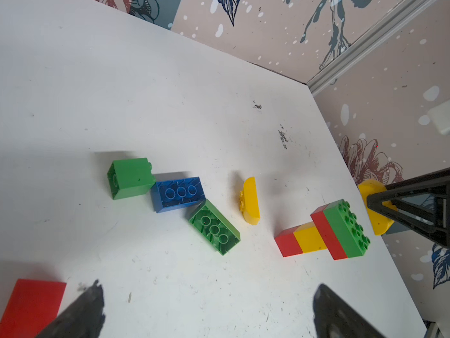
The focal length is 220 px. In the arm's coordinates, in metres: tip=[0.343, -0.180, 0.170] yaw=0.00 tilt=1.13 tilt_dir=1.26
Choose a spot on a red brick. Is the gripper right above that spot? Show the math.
Red brick: pixel (29, 313)
Spot straight below the gripper: (118, 307)
Error right in the picture ≈ -0.066 m
Error up in the picture ≈ -0.005 m
Picture right, in the arm's axes = (cos(yaw), sin(yaw)) = (cos(0.00), sin(0.00)) = (1.000, 0.000)
Picture up, in the arm's axes = (-sin(yaw), cos(yaw)) = (0.000, 1.000)
Move = error right × picture right + error up × picture up = -0.066 × (1.000, 0.000) + (-0.005) × (0.000, 1.000) = (-0.066, -0.005) m
Goal = tip + move = (0.343, -0.180) + (-0.066, -0.005) = (0.277, -0.185) m
Distance to move = √((-0.066)² + (-0.005)²) = 0.066 m
Lined up (within 0.02 m)? 0.066 ≥ 0.02, so no
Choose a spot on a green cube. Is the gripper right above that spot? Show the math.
Green cube: pixel (130, 179)
Spot straight below the gripper: (118, 307)
Error right in the picture ≈ -0.019 m, after correcting for the viewing angle (in raw pixels, the point is right of the landing spot)
Error up in the picture ≈ 0.109 m
Picture right, in the arm's axes = (cos(yaw), sin(yaw)) = (cos(0.00), sin(0.00)) = (1.000, 0.000)
Picture up, in the arm's axes = (-sin(yaw), cos(yaw)) = (0.000, 1.000)
Move = error right × picture right + error up × picture up = -0.019 × (1.000, 0.000) + 0.109 × (0.000, 1.000) = (-0.019, 0.109) m
Goal = tip + move = (0.343, -0.180) + (-0.019, 0.109) = (0.324, -0.071) m
Distance to move = √((-0.019)² + 0.109²) = 0.111 m
Lined up (within 0.02 m)? 0.111 ≥ 0.02, so no
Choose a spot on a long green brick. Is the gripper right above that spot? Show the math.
Long green brick: pixel (213, 226)
Spot straight below the gripper: (118, 307)
Error right in the picture ≈ 0.098 m
Error up in the picture ≈ 0.086 m
Picture right, in the arm's axes = (cos(yaw), sin(yaw)) = (cos(0.00), sin(0.00)) = (1.000, 0.000)
Picture up, in the arm's axes = (-sin(yaw), cos(yaw)) = (0.000, 1.000)
Move = error right × picture right + error up × picture up = 0.098 × (1.000, 0.000) + 0.086 × (0.000, 1.000) = (0.098, 0.086) m
Goal = tip + move = (0.343, -0.180) + (0.098, 0.086) = (0.441, -0.094) m
Distance to move = √(0.098² + 0.086²) = 0.130 m
Lined up (within 0.02 m)? 0.130 ≥ 0.02, so no
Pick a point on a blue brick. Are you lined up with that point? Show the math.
Blue brick: pixel (178, 193)
Spot straight below the gripper: (118, 307)
Error right in the picture ≈ 0.047 m
Error up in the picture ≈ 0.120 m
Picture right, in the arm's axes = (cos(yaw), sin(yaw)) = (cos(0.00), sin(0.00)) = (1.000, 0.000)
Picture up, in the arm's axes = (-sin(yaw), cos(yaw)) = (0.000, 1.000)
Move = error right × picture right + error up × picture up = 0.047 × (1.000, 0.000) + 0.120 × (0.000, 1.000) = (0.047, 0.120) m
Goal = tip + move = (0.343, -0.180) + (0.047, 0.120) = (0.390, -0.060) m
Distance to move = √(0.047² + 0.120²) = 0.129 m
Lined up (within 0.02 m)? 0.129 ≥ 0.02, so no
